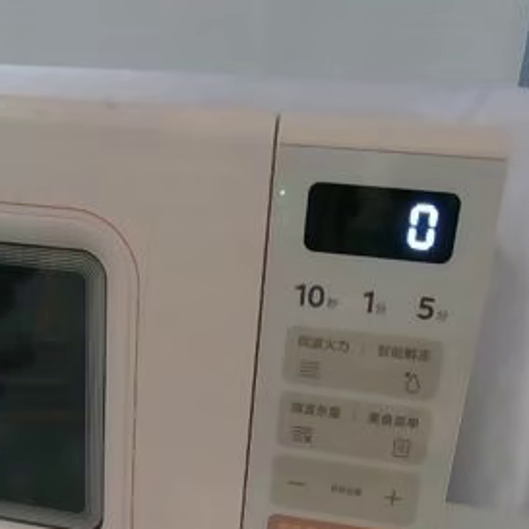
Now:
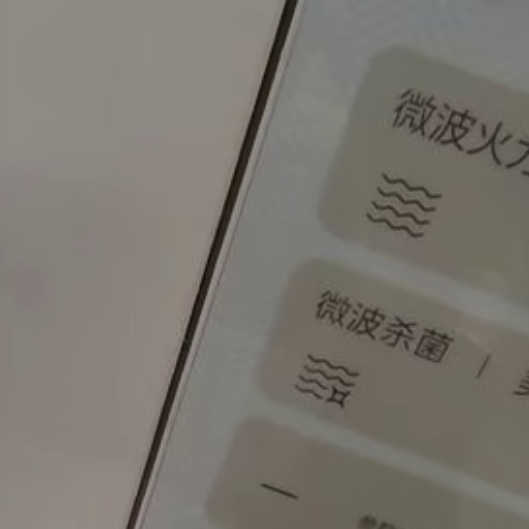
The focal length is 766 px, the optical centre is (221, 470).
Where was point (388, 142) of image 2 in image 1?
[299, 350]
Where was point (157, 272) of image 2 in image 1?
[235, 409]
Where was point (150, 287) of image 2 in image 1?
[233, 415]
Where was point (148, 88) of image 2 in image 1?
[221, 351]
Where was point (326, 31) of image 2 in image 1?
[272, 325]
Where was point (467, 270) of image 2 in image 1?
[336, 384]
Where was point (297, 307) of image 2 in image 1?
[285, 409]
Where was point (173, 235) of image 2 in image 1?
[238, 395]
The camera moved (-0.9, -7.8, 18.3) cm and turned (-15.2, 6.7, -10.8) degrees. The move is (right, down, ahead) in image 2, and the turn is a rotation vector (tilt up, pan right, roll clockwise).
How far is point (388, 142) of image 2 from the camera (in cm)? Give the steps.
In image 1: (299, 350)
Lens distortion: small
Corrected for the turn = (299, 350) rotated by (15.2, -6.7, 10.8) degrees = (255, 140)
Shift in x = 255 - 388 = -133 px
Pixels from centre = 255 - 221 = 34 px
Depth = (focal length · move right - pixels from centre · move ahead) / shift = (766 · (-0.9) - 34 · 18.3) / (-133) = (-689.4 - 622.2) / (-133) = -1311.6 / (-133) = 9.9 cm
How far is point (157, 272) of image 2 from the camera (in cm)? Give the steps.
In image 1: (235, 409)
Lens distortion: small
Corrected for the turn = (235, 409) rotated by (15.2, -6.7, 10.8) degrees = (175, 191)
Shift in y = 191 - 272 = -81 px
Pixels from centre = 191 - 470 = -279 px
Depth = (focal length · move down - pixels from centre · move ahead) / shift = (766 · (-7.8) - (-279) · 18.3) / (-81) = (-5974.8 - (-5105.7)) / (-81) = -869.1 / (-81) = 10.7 cm
